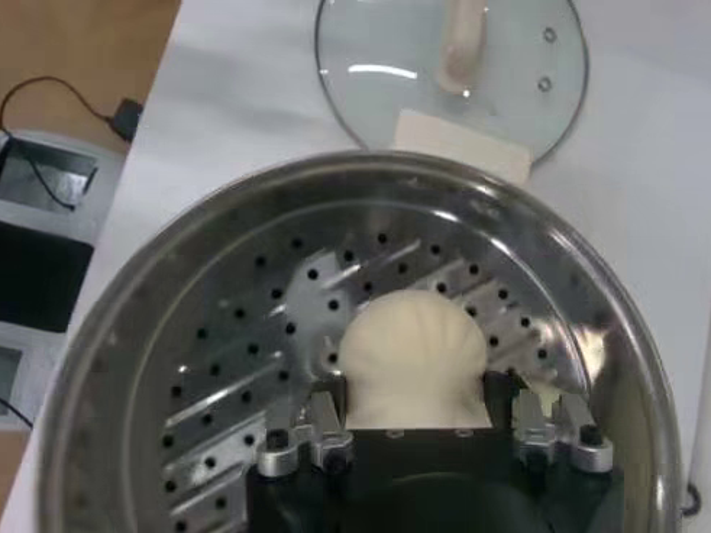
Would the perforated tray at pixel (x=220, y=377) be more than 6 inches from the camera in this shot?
yes
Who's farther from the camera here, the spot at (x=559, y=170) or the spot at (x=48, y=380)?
the spot at (x=48, y=380)
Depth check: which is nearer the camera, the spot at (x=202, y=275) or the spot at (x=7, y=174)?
the spot at (x=202, y=275)
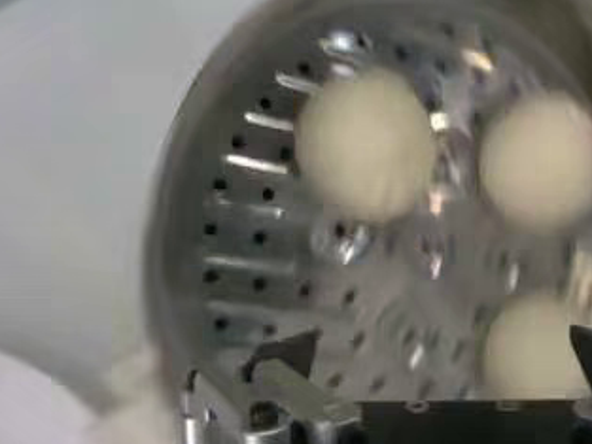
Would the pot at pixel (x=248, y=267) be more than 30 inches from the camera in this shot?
no
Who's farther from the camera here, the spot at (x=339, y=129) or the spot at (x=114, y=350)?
the spot at (x=114, y=350)
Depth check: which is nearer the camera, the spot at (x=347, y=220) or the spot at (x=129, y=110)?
the spot at (x=347, y=220)
